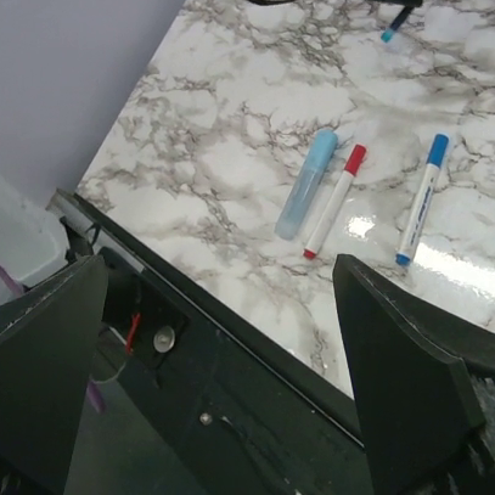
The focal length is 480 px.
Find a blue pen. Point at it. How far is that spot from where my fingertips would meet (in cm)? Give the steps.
Where the fingertips would meet: pixel (218, 269), depth ≈ 14.9 cm
Blue pen: pixel (420, 208), depth ≈ 41.3 cm
Ahead = object depth - fingertip depth = 41.3 - 14.9 = 26.4 cm
Right of the fingertips ≈ 16.4 cm
Down from the fingertips ≈ -1.7 cm
Distance = √(ahead² + right² + down²) = √(26.4² + 16.4² + (-1.7)²) = 31.1 cm
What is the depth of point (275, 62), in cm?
59.9
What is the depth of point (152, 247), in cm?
60.8
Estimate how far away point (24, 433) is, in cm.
9.3
